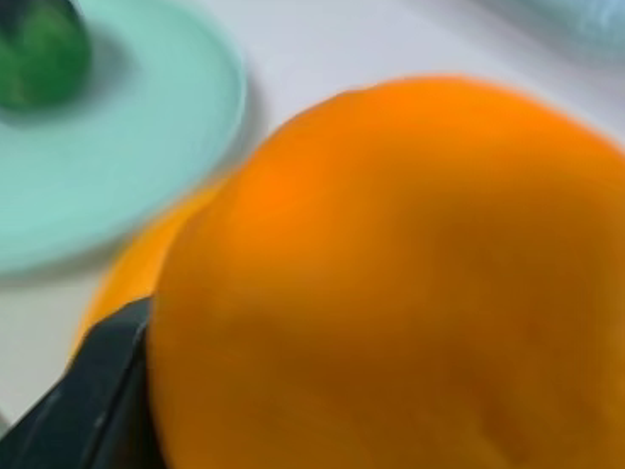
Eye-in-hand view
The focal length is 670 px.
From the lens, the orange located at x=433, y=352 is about 6 cm away.
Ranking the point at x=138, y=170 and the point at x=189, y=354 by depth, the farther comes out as the point at x=138, y=170.
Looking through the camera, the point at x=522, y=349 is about 6 cm away.
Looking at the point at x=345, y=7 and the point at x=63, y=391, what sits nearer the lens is the point at x=63, y=391.
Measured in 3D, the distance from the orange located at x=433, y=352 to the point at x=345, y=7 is 35 cm.
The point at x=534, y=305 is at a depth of 6 cm.
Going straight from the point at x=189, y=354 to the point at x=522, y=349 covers 3 cm.
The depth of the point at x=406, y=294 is 6 cm.
